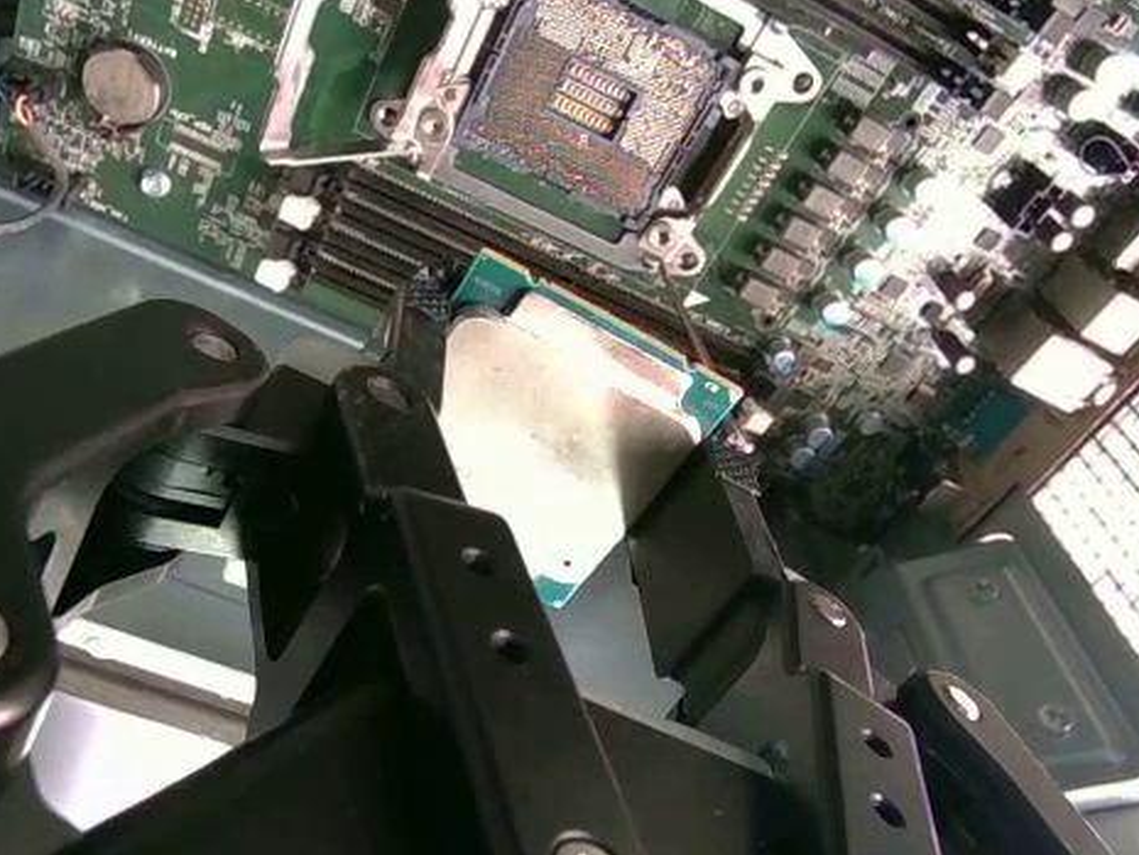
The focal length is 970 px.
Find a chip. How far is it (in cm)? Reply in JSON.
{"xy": [596, 96], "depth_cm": 25.3}
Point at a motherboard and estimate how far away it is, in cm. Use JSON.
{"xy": [873, 140], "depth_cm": 25.4}
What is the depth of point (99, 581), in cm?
10.5
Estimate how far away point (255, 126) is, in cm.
26.3
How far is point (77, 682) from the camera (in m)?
0.171
